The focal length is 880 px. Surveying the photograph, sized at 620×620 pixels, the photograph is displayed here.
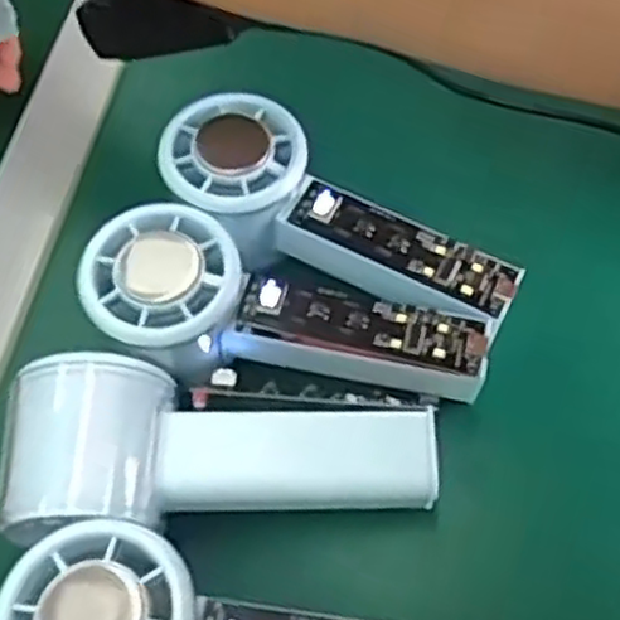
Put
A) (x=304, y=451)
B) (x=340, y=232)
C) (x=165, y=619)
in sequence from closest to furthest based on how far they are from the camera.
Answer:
1. (x=165, y=619)
2. (x=304, y=451)
3. (x=340, y=232)

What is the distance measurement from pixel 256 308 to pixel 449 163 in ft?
0.404

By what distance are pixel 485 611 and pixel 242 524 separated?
93 millimetres

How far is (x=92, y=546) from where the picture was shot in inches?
11.06

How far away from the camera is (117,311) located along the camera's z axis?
321 millimetres

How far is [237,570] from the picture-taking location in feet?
1.067

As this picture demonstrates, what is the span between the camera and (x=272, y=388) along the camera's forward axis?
0.340 metres

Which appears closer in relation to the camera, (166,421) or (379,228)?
(166,421)

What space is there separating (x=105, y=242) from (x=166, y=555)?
0.117 meters

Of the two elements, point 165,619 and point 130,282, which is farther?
point 130,282

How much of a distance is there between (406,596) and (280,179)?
16.3 centimetres

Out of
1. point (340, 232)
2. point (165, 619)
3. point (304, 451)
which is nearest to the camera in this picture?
point (165, 619)

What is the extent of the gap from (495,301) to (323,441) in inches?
3.37

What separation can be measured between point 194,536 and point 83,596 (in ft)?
0.195

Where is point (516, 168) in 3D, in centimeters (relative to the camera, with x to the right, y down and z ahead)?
(9.2, -6.4, 38.8)

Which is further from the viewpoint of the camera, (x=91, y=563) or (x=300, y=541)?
(x=300, y=541)

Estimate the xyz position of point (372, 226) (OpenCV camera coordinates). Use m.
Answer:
(0.025, -0.034, 0.354)

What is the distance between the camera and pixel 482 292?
0.341 meters

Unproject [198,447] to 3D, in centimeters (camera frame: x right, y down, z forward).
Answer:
(-3.9, 4.8, 31.7)

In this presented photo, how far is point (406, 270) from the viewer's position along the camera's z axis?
34.5 cm

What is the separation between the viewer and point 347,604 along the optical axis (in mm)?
327

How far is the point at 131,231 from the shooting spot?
334 millimetres

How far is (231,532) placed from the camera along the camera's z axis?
1.070 feet
